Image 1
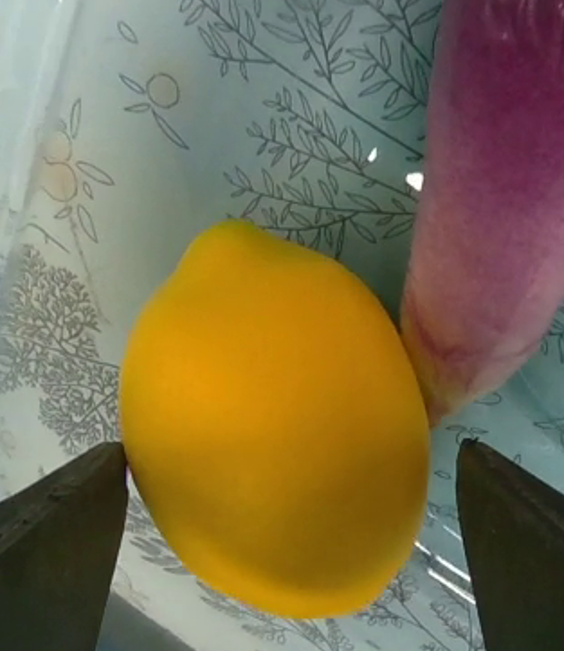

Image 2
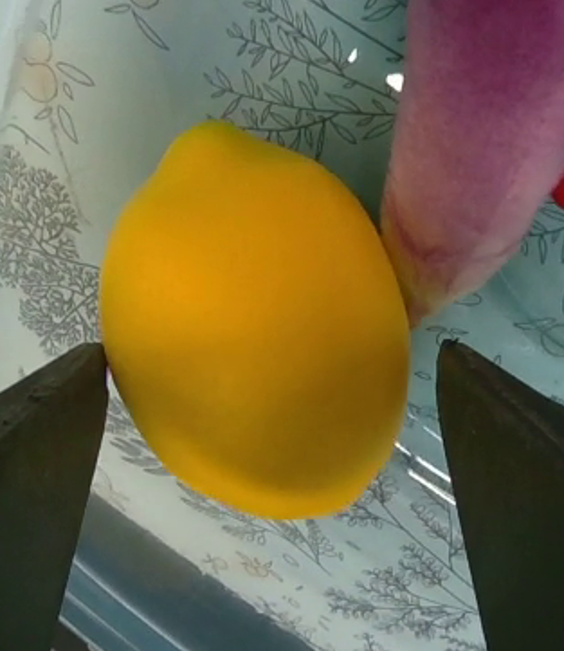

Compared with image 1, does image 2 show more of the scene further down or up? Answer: Down
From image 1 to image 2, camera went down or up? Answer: Down
